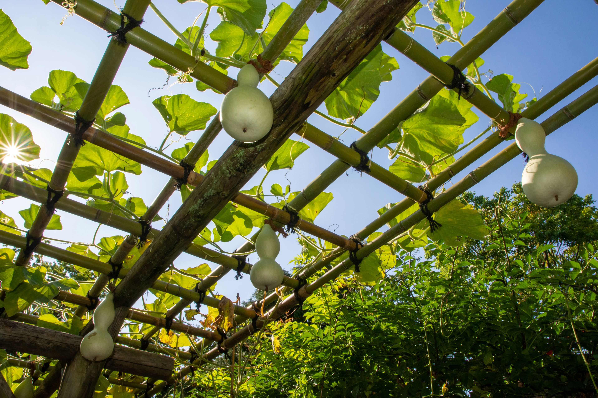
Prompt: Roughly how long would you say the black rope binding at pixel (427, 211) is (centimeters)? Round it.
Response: 15 cm

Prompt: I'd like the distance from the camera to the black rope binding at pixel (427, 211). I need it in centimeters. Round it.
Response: 131 cm

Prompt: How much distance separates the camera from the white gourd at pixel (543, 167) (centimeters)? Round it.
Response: 91 cm

